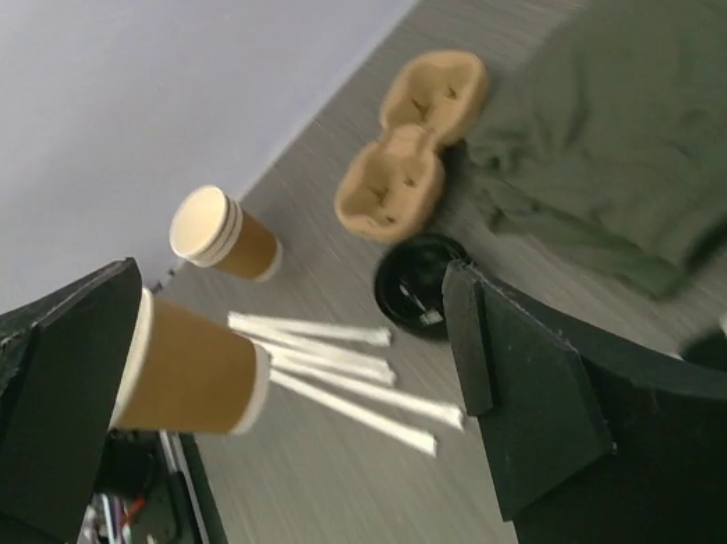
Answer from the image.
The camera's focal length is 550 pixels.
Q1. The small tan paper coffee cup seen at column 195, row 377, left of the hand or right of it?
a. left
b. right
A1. a

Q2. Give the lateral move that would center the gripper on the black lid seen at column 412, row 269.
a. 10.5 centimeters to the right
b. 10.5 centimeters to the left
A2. a

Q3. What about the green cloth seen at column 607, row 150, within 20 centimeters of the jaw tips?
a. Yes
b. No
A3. b

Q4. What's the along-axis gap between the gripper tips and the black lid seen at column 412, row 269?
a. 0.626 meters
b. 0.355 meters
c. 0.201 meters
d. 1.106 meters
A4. c

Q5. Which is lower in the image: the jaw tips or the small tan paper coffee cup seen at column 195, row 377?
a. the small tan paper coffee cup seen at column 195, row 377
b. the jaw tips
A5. a

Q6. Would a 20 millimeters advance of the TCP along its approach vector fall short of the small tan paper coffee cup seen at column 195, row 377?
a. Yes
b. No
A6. a

